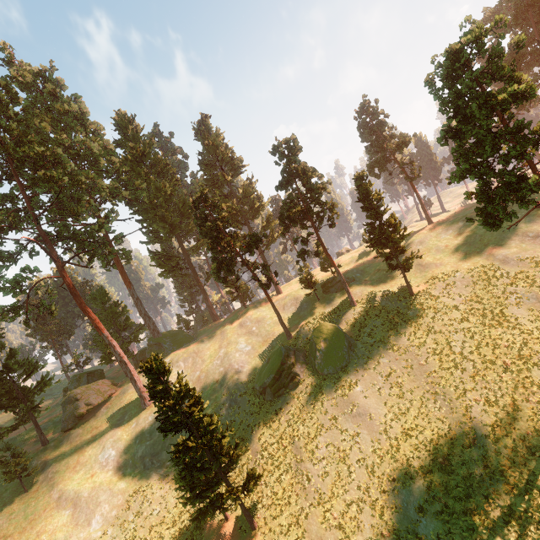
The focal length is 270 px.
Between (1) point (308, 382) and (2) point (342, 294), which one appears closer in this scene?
(1) point (308, 382)

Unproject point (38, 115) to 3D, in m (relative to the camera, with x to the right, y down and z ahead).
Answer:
(-38.41, -25.68, 44.78)

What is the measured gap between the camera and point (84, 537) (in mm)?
25984

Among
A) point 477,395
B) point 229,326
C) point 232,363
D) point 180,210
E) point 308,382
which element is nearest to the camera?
point 477,395

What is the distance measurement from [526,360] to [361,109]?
42754mm

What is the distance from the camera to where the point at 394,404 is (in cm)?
2466

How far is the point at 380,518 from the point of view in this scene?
1898 centimetres

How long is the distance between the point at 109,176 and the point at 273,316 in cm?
4180

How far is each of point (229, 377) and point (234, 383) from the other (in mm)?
1769

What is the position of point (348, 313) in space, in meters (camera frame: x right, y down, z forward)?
(10.36, 5.77, 35.84)

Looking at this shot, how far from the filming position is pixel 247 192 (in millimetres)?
56406

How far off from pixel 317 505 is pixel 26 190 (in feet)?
172

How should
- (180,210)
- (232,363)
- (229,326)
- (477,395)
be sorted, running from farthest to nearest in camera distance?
(180,210) > (229,326) > (232,363) > (477,395)

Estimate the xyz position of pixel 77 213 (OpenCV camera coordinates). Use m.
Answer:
(-26.78, -7.79, 37.50)

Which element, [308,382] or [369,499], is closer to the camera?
[369,499]

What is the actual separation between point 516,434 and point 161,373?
2603cm

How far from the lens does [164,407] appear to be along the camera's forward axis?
2027 cm

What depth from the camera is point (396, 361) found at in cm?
2759

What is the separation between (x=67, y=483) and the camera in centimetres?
3106

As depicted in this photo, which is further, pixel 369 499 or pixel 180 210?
pixel 180 210

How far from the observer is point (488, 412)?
2069 cm

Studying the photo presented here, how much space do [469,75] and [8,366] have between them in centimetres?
5759

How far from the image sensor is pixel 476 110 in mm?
17312
